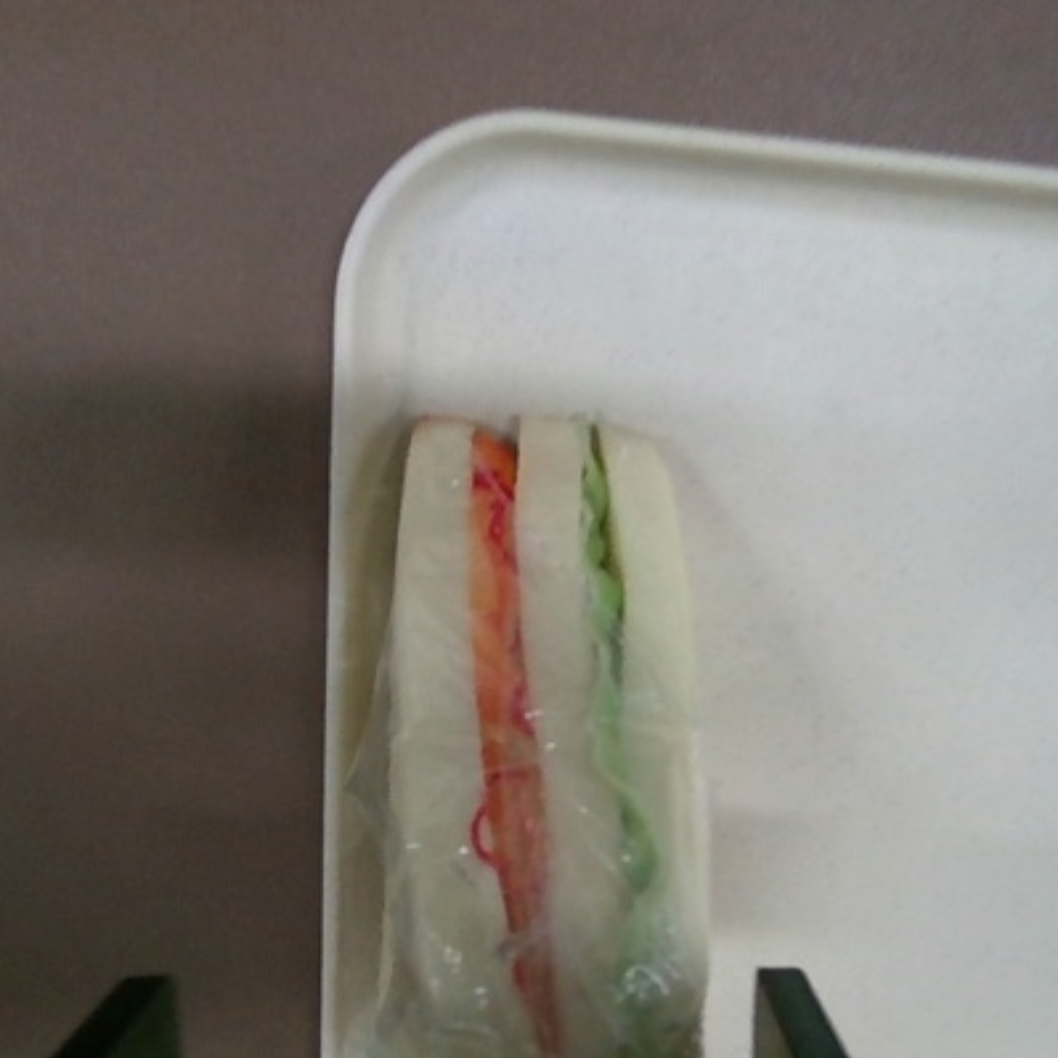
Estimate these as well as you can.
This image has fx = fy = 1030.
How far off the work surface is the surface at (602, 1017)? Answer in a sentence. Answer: Relative to the work surface, the height of the surface at (602, 1017) is 77mm.
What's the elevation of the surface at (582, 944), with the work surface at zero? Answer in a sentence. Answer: The surface at (582, 944) is 73mm above the work surface.
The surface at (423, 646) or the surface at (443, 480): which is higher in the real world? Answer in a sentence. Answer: The one that's higher is the surface at (423, 646).
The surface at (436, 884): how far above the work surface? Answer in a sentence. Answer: Relative to the work surface, the height of the surface at (436, 884) is 70mm.
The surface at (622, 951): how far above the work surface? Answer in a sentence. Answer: The surface at (622, 951) is 73mm above the work surface.
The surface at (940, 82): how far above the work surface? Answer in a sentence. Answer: Relative to the work surface, the height of the surface at (940, 82) is 0mm.
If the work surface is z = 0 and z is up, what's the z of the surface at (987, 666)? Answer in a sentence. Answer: Relative to the work surface, the height of the surface at (987, 666) is 0mm.
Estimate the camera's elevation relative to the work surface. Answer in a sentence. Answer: The camera is 205mm above the work surface.
